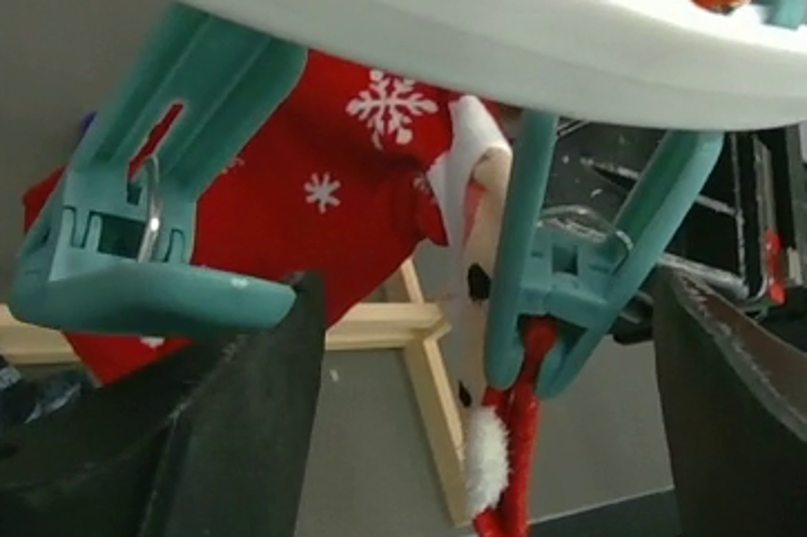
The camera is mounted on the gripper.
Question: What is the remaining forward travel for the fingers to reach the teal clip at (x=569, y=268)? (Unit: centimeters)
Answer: 1.2

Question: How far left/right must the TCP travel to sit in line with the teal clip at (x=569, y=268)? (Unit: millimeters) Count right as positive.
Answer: 16

